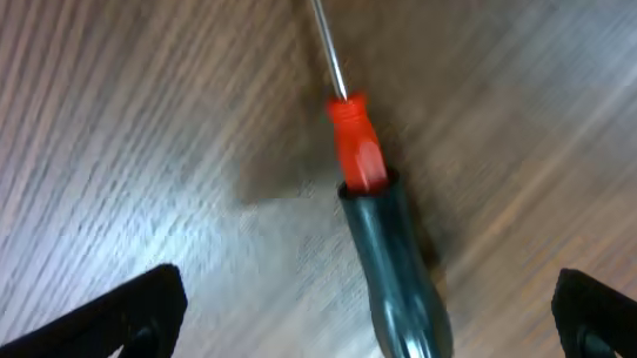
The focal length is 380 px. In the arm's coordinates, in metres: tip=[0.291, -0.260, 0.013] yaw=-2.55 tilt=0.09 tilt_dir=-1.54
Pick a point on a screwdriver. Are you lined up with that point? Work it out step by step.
Screwdriver: pixel (377, 217)
Where the gripper would land: (365, 259)
Gap right in the picture ≈ 0.003 m
Gap up in the picture ≈ 0.014 m
Picture right, in the arm's axes = (cos(yaw), sin(yaw)) = (cos(-2.55), sin(-2.55)) = (-0.830, -0.558)
Picture up, in the arm's axes = (-sin(yaw), cos(yaw)) = (0.558, -0.830)
Move = gap right × picture right + gap up × picture up = 0.003 × (-0.830, -0.558) + 0.014 × (0.558, -0.830) = (0.005, -0.013) m
Goal = tip + move = (0.291, -0.260) + (0.005, -0.013) = (0.296, -0.273) m
Distance to move = √(0.005² + (-0.013)²) = 0.014 m
Lined up (within 0.02 m)? 0.014 < 0.02, so yes
